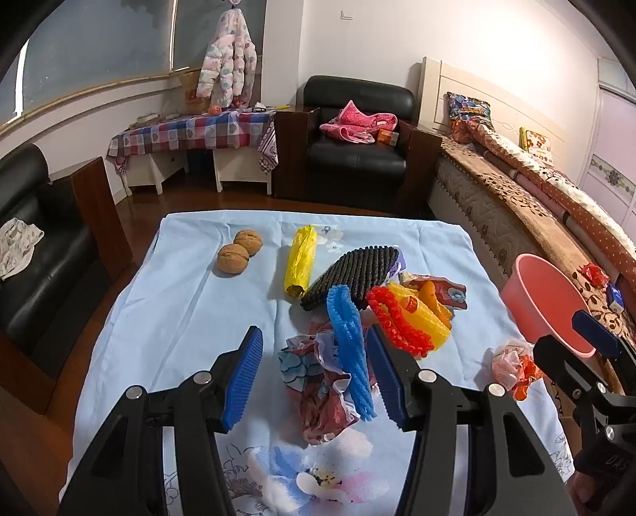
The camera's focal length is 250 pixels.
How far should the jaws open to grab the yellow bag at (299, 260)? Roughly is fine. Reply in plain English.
I'd say 1 inch.
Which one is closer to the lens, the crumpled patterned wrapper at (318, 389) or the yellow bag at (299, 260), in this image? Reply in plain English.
That's the crumpled patterned wrapper.
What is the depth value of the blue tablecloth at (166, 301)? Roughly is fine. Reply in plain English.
Roughly 9 inches.
